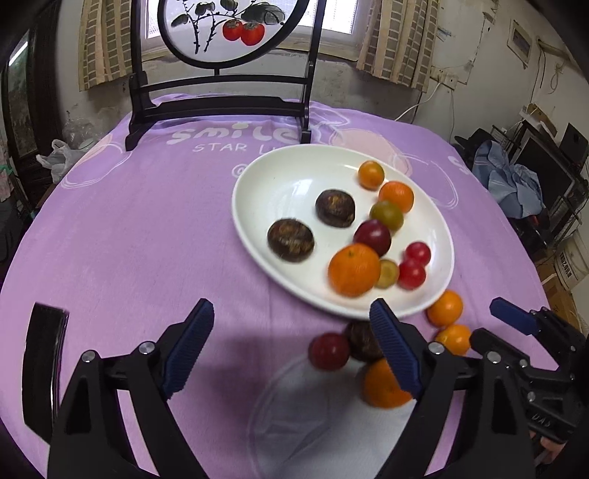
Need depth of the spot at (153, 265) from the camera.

19.1 cm

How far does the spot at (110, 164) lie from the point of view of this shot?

28.4 cm

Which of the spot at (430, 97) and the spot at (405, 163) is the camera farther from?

The spot at (430, 97)

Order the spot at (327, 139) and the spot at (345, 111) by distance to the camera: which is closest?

The spot at (327, 139)

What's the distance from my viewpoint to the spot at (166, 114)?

35.6 cm

